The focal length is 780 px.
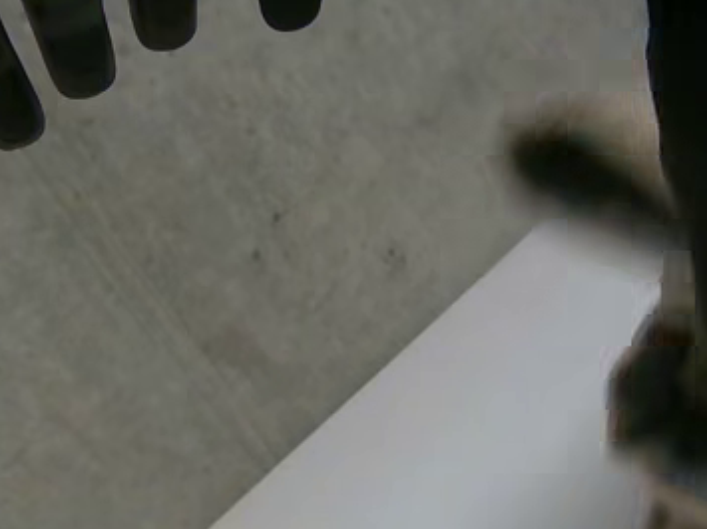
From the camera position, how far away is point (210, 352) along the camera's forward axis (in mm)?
647

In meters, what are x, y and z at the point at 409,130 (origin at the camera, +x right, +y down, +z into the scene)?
(0.053, -0.129, 0.773)

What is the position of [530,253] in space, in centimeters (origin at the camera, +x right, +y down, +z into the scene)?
(17.0, -0.9, 76.6)

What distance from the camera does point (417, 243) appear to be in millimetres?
760

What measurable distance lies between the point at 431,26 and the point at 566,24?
183mm

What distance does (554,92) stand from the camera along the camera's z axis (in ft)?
2.85

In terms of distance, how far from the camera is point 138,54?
65.4 cm

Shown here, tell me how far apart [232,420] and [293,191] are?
0.689ft

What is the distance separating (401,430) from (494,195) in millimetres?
321

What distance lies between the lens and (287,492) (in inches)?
23.58

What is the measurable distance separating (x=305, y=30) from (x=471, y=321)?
30.6cm

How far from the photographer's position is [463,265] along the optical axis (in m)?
0.78

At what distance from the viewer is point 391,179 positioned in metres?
0.76

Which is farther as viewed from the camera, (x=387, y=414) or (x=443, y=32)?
(x=443, y=32)

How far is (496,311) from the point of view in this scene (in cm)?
68.2

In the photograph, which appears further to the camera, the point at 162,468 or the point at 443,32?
the point at 443,32

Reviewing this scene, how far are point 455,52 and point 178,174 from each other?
325 millimetres

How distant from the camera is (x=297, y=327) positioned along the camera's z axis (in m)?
0.69

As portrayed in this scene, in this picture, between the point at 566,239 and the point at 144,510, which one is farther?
the point at 566,239

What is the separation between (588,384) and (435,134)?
364 mm

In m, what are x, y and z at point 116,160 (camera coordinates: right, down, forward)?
(-0.193, -0.084, 0.633)
